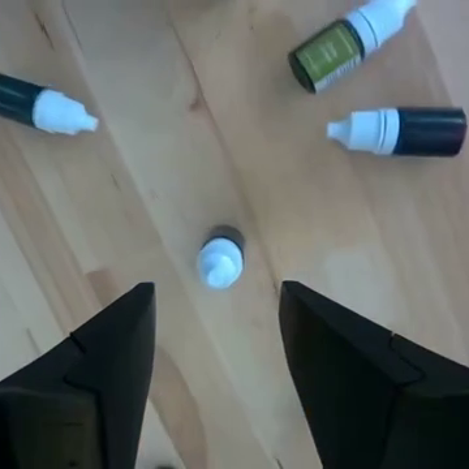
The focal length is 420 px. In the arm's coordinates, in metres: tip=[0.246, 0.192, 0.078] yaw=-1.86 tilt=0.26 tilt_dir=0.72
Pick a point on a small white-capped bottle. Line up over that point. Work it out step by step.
Small white-capped bottle: pixel (219, 258)
Spot straight below the gripper: (246, 247)
Offset right in the picture ≈ -0.009 m
Offset up in the picture ≈ -0.002 m
Picture right, in the arm's axes = (cos(yaw), sin(yaw)) = (cos(-1.86), sin(-1.86)) = (-0.285, -0.958)
Picture up, in the arm's axes = (-sin(yaw), cos(yaw)) = (0.958, -0.285)
Move = offset right × picture right + offset up × picture up = -0.009 × (-0.285, -0.958) + (-0.002) × (0.958, -0.285) = (0.001, 0.009) m
Target = tip + move = (0.246, 0.192) + (0.001, 0.009) = (0.247, 0.201) m
Length of the move = √(0.001² + 0.009²) = 0.009 m
Already lined up (within 0.02 m)? 0.009 < 0.02, so yes
